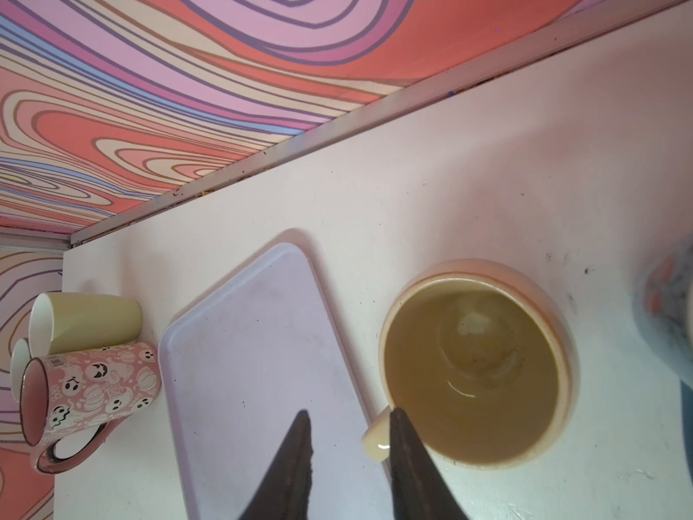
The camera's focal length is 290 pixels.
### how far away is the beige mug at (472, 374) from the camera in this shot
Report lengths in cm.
21.0 centimeters

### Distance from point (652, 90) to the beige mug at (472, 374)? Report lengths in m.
0.202 meters

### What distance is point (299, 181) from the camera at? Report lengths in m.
0.310 meters

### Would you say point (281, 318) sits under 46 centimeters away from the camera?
yes

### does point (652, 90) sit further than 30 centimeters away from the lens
no

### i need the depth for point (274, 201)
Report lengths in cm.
32.6 centimeters

